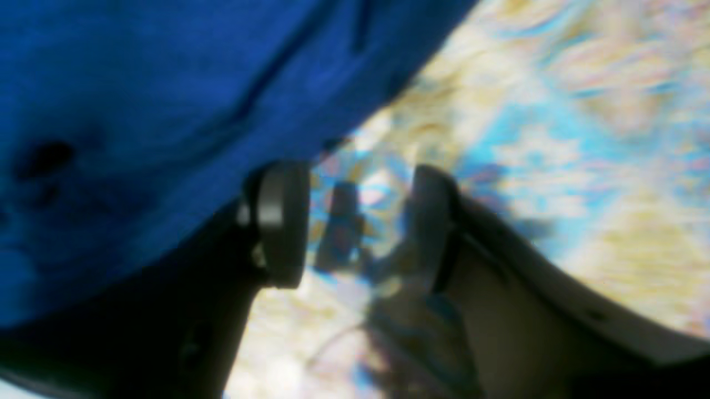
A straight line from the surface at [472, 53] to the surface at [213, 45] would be 6 in long.
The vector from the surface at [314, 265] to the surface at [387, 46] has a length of 6 in.
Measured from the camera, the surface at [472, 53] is 7 in away.
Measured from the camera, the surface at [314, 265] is 7 in away.
